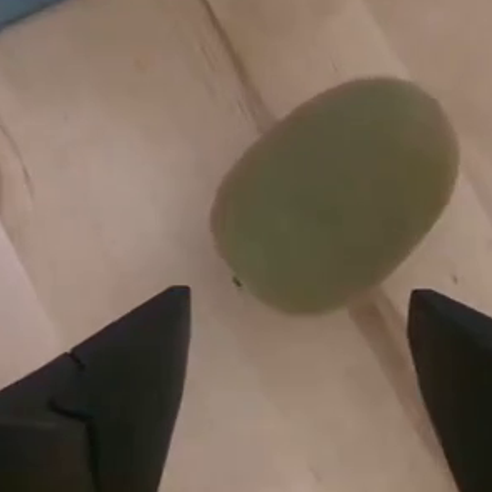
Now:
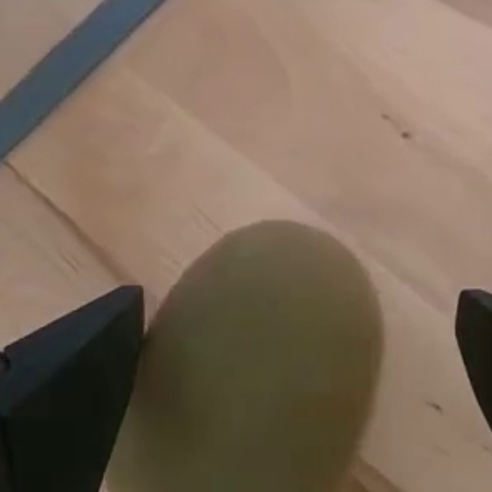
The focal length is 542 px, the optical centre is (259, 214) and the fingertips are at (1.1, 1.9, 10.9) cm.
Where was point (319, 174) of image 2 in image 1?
[439, 70]
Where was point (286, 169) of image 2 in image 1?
[414, 54]
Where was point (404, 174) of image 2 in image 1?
out of view
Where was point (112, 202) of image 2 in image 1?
[260, 25]
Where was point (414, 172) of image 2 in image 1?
out of view
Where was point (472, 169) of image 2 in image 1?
out of view
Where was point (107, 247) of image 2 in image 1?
[243, 55]
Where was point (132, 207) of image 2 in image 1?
[275, 35]
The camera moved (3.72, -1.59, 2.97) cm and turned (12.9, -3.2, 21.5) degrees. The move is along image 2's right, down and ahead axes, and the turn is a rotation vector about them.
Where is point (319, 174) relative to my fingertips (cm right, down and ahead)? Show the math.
Same point in image 1: (439, 70)
Lens distortion: small
Corrected for the turn = (439, 70) rotated by (-12.9, 3.2, -21.5) degrees = (422, 132)
Disparity in x = 422 - 319 = 103 px
Pixels from centre = 422 - 259 = 163 px
Depth = (focal length * move right - pixels from centre * move ahead) / disparity = (542 * 3.72 - 163 * 2.97) / 103 = (2016.24 - 484.11) / 103 = 1532.13 / 103 = 14.9 cm
Right of the camera = (x - centre x) * depth / focal length = (319 - 259) * 14.9 / 542 = 1.6 cm
Down from the camera = (y - centre y) * depth / focal length = (174 - 214) * 14.9 / 542 = -1.1 cm
Offset = (right, down, depth) - fingertips = (1.6, -1.1, 14.9) - (1.1, 1.9, 10.9) = (0.5, -3.0, 4.0) cm
If I closed now, would that point be between the fingertips? no
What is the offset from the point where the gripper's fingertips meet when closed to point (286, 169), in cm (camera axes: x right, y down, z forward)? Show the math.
Same point in image 1: (414, 54)
Lens distortion: small
Corrected for the turn = (414, 54) rotated by (-12.9, 3.2, -21.5) degrees = (393, 128)
Disparity in x = 393 - 286 = 107 px
Pixels from centre = 393 - 259 = 134 px
Depth = (focal length * move right - pixels from centre * move ahead) / disparity = (542 * 3.72 - 134 * 2.97) / 107 = (2016.24 - 397.98) / 107 = 1618.26 / 107 = 15.1 cm
Right of the camera = (x - centre x) * depth / focal length = (286 - 259) * 15.1 / 542 = 0.8 cm
Down from the camera = (y - centre y) * depth / focal length = (169 - 214) * 15.1 / 542 = -1.3 cm
Offset = (right, down, depth) - fingertips = (0.8, -1.3, 15.1) - (1.1, 1.9, 10.9) = (-0.3, -3.2, 4.2) cm
If I closed now, would that point be between the fingertips? no
